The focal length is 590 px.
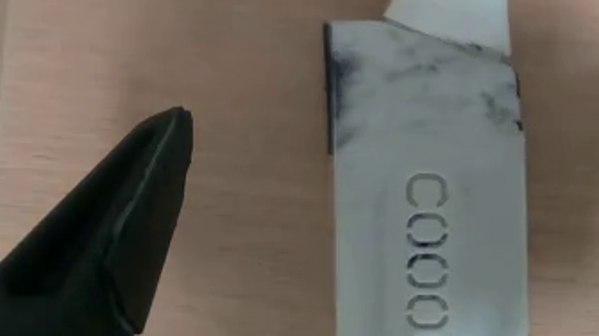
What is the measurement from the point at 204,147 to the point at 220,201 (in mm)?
14

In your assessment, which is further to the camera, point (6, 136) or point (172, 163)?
point (6, 136)

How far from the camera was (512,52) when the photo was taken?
144 mm

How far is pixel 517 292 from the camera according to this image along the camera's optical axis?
0.419 feet

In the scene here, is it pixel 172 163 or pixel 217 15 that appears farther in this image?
pixel 217 15

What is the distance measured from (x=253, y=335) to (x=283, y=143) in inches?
1.88

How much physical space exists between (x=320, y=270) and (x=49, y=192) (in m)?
0.071

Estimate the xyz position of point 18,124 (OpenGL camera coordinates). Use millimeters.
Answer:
(-71, 12, -158)

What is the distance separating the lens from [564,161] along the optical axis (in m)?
0.142

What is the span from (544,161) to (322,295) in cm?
6.5

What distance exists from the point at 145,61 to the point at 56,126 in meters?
0.028

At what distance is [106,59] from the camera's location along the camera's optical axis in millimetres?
156

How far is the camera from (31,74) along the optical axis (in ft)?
0.519

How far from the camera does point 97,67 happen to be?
0.156 metres

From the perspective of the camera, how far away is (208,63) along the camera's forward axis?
153 mm

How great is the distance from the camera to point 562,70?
0.468 feet

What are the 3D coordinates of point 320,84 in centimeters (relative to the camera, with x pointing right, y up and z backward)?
(0.6, 2.1, -14.9)

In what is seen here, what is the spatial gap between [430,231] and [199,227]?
5.8cm

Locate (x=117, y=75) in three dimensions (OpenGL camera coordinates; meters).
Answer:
(-0.047, 0.024, -0.156)

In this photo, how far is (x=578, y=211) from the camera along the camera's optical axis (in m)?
0.141
